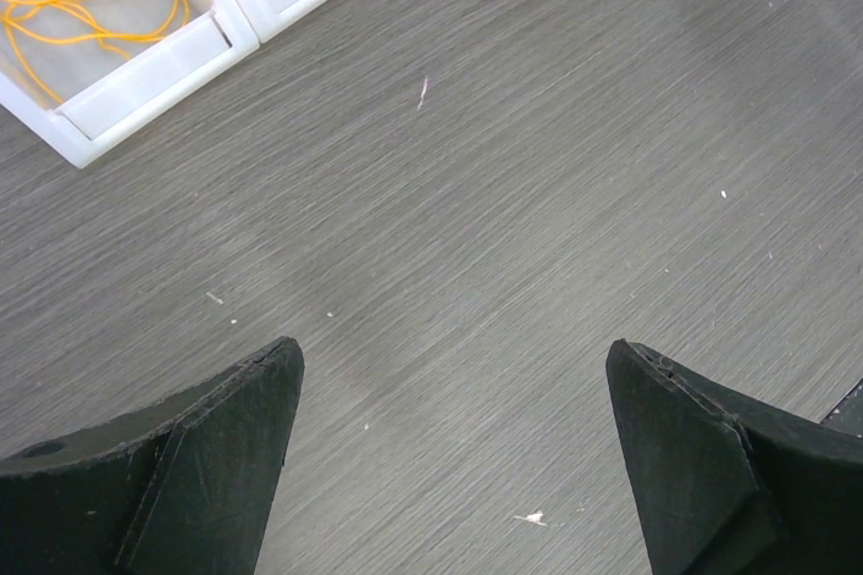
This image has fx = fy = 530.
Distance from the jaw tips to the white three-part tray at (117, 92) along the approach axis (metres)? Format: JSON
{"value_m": 0.170}
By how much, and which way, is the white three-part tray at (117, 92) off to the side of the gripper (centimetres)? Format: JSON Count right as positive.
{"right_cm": -18.1}
